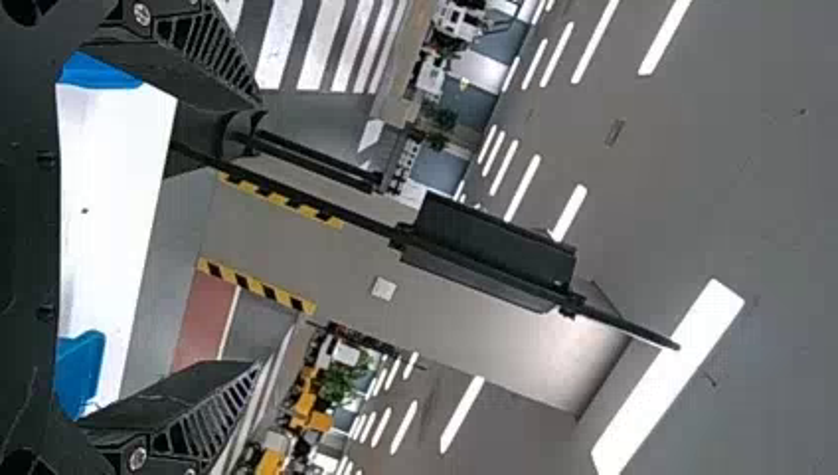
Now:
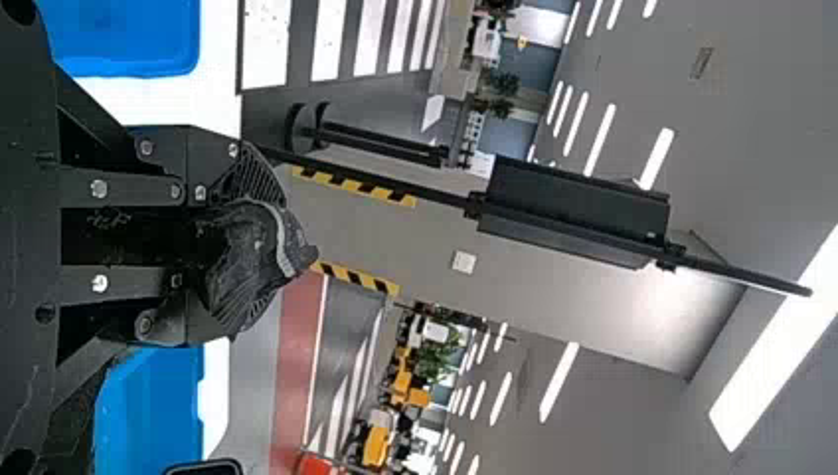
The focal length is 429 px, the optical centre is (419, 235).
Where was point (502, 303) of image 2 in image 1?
[415, 333]
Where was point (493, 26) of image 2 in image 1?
[438, 64]
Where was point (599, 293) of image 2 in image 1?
[506, 332]
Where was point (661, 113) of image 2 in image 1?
[578, 169]
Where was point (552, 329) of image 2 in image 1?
[459, 362]
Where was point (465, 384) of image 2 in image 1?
[370, 410]
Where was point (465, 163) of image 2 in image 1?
[396, 188]
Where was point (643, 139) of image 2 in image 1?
[561, 190]
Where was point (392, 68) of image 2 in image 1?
[336, 87]
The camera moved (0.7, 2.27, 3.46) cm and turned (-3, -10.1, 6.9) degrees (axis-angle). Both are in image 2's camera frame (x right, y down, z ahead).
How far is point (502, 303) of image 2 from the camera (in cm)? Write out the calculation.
In image 1: (415, 333)
Lens distortion: small
Without the rotation = (415, 333) rotated by (3, 10.1, -6.9) degrees = (501, 306)
Shift in y = 306 - 303 = 3 px, too small to triangulate
Depth by eye ≈ 264.4 cm
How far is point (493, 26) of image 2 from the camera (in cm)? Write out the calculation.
In image 1: (438, 64)
Lens distortion: small
Without the rotation = (438, 64) rotated by (3, 10.1, -6.9) degrees = (493, 28)
Shift in y = 28 - 26 = 2 px, too small to triangulate
Depth by eye ≈ 861.9 cm
